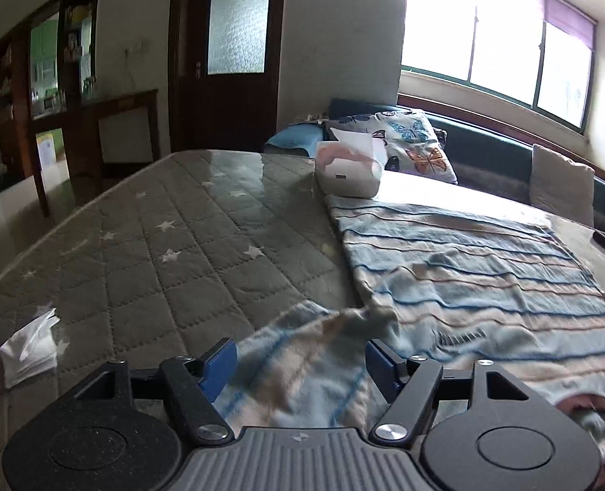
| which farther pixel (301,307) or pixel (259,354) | pixel (301,307) |
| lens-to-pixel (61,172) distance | 2694mm |
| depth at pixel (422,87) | 2126mm |
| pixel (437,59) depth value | 2102mm |
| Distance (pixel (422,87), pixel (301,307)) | 2517mm |
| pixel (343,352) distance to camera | 196mm |
